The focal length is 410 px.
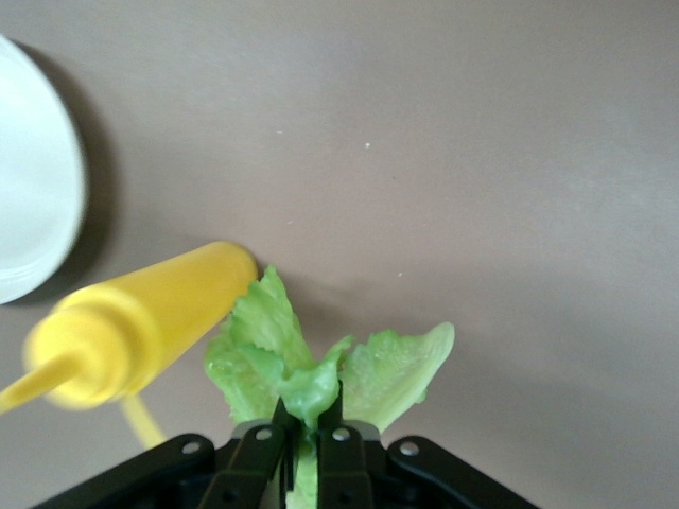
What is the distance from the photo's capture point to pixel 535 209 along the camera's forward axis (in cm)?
25.8

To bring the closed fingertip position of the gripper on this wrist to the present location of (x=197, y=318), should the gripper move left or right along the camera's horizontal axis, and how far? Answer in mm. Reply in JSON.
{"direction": "left", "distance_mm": 61}

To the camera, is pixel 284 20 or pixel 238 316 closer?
pixel 238 316

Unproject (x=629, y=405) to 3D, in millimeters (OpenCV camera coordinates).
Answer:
(196, 102, 277)

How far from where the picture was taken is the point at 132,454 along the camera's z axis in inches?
12.91

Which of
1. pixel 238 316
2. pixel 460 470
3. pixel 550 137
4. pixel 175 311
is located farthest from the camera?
pixel 550 137

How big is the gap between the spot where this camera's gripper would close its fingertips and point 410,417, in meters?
0.154

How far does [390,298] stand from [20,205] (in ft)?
0.880

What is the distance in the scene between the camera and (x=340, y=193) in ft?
0.883

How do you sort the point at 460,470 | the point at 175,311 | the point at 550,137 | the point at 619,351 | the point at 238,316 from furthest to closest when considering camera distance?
1. the point at 619,351
2. the point at 550,137
3. the point at 175,311
4. the point at 238,316
5. the point at 460,470

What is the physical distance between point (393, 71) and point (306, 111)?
0.059 meters

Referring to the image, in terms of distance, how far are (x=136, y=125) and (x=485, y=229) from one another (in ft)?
0.793

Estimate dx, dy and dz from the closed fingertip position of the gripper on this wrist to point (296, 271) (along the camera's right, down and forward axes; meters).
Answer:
(-0.020, -0.049, 0.118)

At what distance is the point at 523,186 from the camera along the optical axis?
25.7 centimetres

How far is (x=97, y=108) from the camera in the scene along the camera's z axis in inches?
10.83

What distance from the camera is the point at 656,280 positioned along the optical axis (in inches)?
10.20

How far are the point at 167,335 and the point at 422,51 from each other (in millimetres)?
214

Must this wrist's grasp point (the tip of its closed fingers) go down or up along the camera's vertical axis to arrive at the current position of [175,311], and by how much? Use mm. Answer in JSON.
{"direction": "up", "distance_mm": 35}

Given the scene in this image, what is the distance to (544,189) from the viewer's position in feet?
0.839

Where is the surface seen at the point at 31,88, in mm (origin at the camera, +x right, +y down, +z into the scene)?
(-196, -106, 256)

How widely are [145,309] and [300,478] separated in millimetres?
90

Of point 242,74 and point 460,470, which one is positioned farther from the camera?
point 242,74

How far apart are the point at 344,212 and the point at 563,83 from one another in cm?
15.3

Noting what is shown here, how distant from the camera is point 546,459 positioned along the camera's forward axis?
290 mm

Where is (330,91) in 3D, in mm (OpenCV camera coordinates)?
(-7, -104, 258)

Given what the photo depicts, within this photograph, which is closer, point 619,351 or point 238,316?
point 238,316

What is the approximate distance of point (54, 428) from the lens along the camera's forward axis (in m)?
0.331
